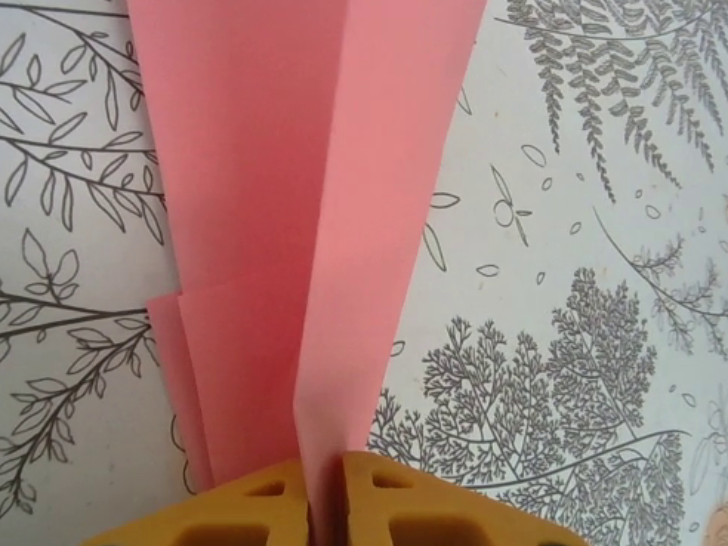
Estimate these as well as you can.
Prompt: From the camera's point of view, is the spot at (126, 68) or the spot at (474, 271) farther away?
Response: spot at (474, 271)

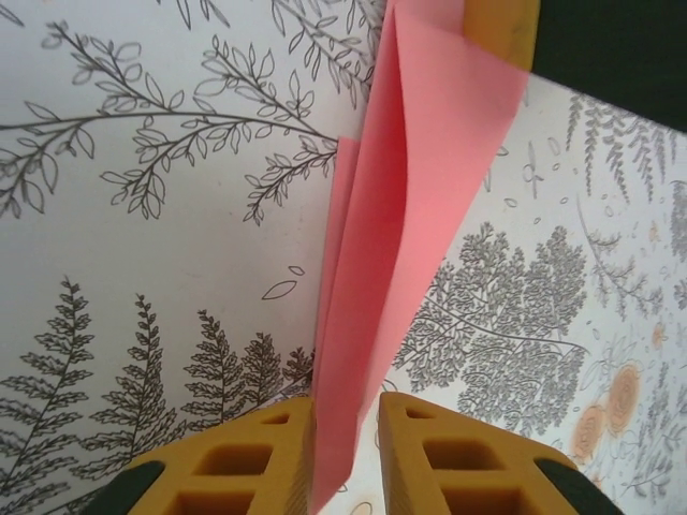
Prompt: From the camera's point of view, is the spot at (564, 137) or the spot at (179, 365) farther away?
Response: spot at (564, 137)

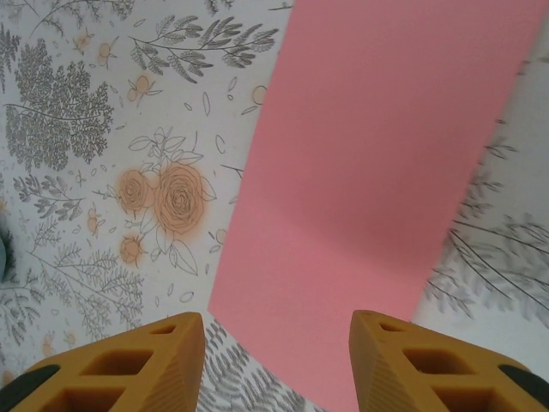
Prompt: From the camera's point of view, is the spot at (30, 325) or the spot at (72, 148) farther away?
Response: spot at (30, 325)

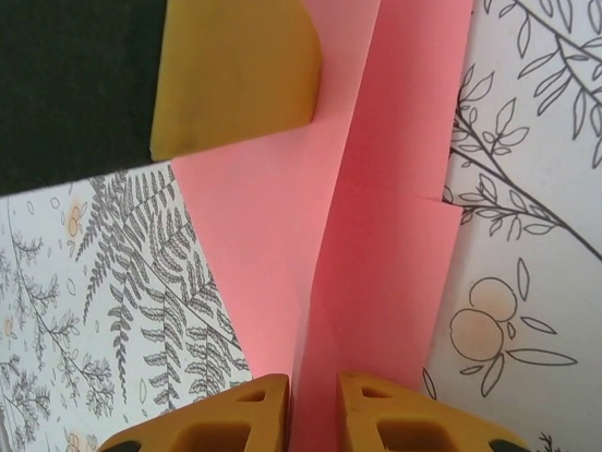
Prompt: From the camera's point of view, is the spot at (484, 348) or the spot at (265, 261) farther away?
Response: spot at (265, 261)

